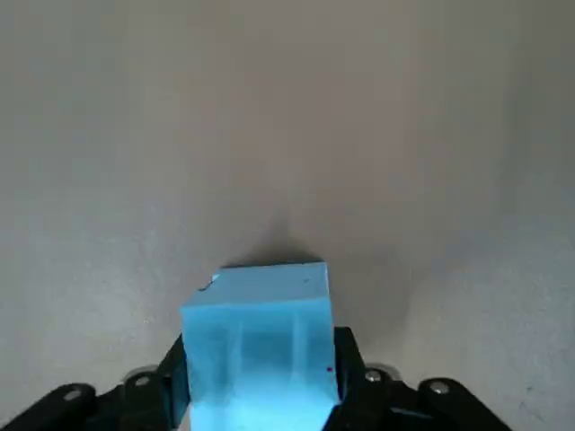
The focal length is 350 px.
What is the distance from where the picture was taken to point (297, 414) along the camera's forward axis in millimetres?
128

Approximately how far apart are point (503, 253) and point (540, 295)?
3.0 centimetres

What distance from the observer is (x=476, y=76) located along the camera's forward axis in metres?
0.17

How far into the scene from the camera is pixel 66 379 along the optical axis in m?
0.20

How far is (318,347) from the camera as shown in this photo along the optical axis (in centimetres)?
12.7

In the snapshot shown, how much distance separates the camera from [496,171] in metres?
0.18

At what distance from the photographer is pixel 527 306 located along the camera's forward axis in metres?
0.18

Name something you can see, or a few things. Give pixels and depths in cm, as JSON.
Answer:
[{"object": "blue foam block", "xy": [259, 337], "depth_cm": 12.7}]

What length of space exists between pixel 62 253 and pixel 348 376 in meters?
0.17

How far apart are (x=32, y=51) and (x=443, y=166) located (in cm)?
22.9

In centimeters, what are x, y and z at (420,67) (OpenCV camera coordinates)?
(6.7, -7.6, 17.6)

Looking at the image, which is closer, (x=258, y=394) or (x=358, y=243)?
(x=258, y=394)

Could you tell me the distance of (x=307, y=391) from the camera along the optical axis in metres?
0.13

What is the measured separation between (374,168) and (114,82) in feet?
0.48

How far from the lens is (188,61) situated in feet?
0.60

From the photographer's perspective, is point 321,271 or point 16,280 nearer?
point 321,271

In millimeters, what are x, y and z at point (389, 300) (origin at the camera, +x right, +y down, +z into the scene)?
(54, 45, 186)

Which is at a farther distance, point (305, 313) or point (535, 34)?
point (535, 34)
